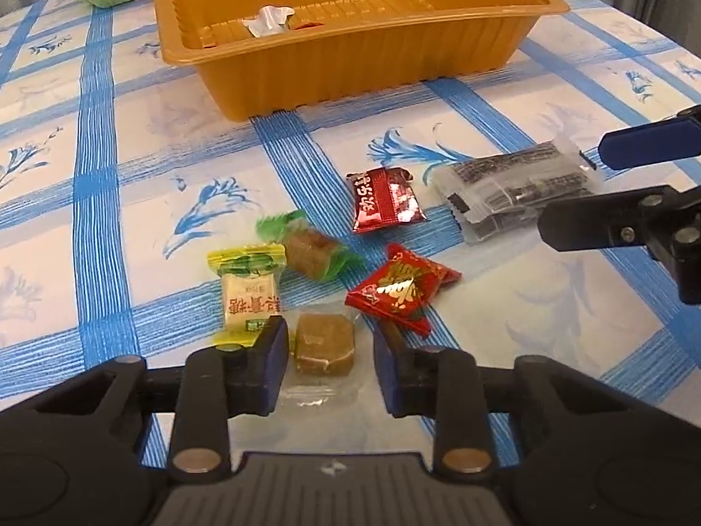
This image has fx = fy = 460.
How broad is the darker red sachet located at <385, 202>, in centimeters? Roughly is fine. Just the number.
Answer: 3
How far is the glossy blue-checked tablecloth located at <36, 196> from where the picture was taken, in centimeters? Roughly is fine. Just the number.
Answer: 24
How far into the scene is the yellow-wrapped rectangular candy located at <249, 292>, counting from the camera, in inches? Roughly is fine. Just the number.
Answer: 7
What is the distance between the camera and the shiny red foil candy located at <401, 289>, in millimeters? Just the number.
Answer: 170
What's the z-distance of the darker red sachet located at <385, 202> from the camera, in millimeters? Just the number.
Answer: 206
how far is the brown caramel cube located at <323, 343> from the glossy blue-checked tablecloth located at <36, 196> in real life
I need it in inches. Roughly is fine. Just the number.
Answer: 8
